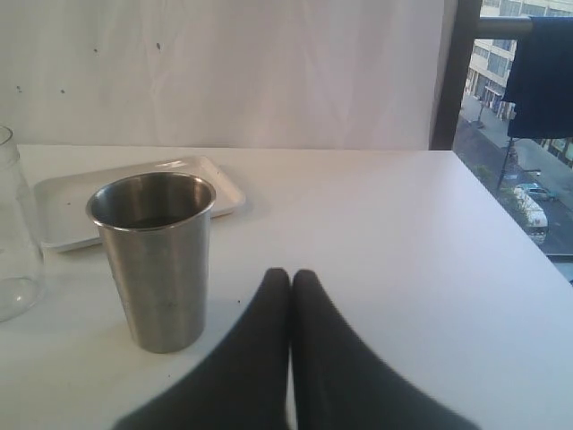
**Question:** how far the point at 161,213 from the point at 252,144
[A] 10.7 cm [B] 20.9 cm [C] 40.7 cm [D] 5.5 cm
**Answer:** C

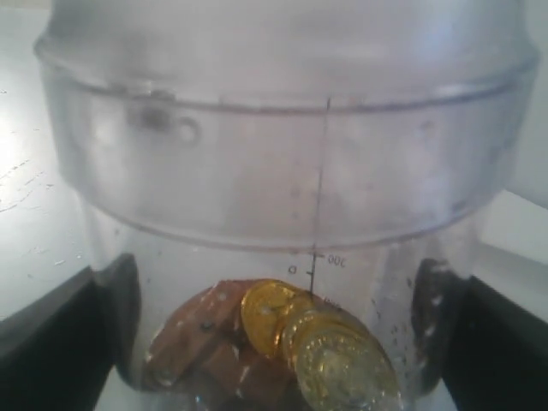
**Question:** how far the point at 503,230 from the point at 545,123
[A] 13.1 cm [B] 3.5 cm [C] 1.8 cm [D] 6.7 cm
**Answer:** A

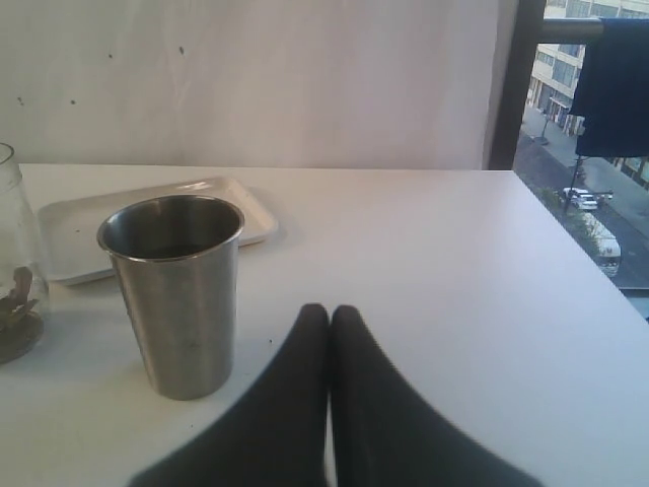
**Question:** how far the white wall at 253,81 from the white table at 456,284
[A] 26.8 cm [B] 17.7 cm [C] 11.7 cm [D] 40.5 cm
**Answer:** D

